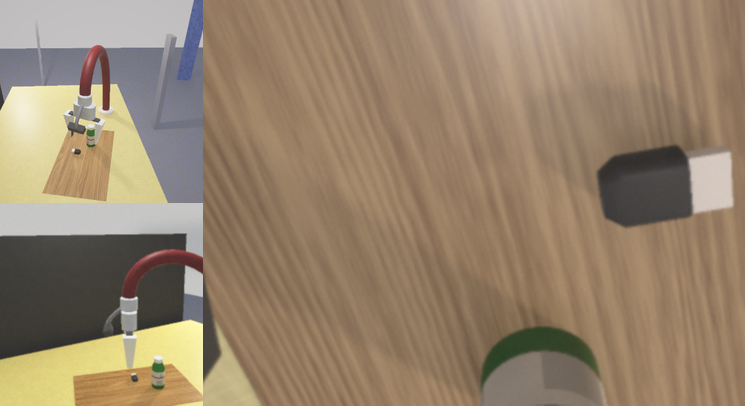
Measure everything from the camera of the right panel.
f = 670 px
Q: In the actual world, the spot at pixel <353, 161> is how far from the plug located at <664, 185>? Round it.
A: 4 inches
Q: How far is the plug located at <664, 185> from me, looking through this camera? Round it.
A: 8 inches
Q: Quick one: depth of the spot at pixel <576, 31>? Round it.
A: 8 inches
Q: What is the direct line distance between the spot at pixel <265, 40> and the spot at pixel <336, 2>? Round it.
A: 1 inch
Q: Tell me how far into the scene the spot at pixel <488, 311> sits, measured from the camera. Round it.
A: 9 inches
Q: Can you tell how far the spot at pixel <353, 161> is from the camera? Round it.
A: 9 inches
